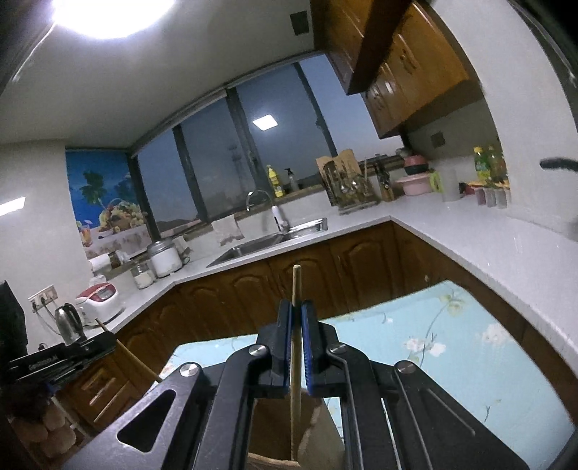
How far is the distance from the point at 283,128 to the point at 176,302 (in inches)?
62.74

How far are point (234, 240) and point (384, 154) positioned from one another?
142.5 centimetres

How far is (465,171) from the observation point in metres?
0.93

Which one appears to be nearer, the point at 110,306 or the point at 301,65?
the point at 110,306

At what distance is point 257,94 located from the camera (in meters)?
1.64

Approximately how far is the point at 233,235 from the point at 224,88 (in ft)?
4.53

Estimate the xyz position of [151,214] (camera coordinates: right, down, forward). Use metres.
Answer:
(-1.538, -0.364, 2.044)

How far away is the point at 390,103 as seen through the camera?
102.9 centimetres

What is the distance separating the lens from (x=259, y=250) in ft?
4.68

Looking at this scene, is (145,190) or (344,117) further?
(145,190)

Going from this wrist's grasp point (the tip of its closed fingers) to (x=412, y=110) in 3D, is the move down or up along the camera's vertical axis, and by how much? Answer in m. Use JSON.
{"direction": "up", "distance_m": 0.709}

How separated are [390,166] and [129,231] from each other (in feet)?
7.80

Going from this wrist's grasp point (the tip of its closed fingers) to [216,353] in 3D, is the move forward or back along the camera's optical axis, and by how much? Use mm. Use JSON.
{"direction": "forward", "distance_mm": 370}

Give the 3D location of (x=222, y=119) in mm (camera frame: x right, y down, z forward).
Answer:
(-661, -1190, 1739)

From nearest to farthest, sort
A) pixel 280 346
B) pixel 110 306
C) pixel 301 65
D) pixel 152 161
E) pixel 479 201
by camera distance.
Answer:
1. pixel 280 346
2. pixel 479 201
3. pixel 110 306
4. pixel 301 65
5. pixel 152 161

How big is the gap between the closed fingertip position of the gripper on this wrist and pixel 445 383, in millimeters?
282

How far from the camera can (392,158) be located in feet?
4.93

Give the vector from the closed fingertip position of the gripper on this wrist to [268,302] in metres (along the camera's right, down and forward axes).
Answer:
(-0.152, 0.288, 1.176)

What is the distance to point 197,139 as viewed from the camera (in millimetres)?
1816

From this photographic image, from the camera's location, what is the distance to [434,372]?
0.25 m

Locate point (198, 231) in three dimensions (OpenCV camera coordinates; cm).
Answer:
(-85.0, -14.5, 185.9)

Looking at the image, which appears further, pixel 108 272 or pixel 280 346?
pixel 108 272

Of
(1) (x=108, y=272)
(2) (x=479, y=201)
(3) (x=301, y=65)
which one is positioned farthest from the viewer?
(3) (x=301, y=65)

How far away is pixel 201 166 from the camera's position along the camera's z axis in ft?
6.16

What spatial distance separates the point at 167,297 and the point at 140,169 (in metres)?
1.63

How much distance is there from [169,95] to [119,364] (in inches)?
79.93

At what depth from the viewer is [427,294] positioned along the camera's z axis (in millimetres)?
436
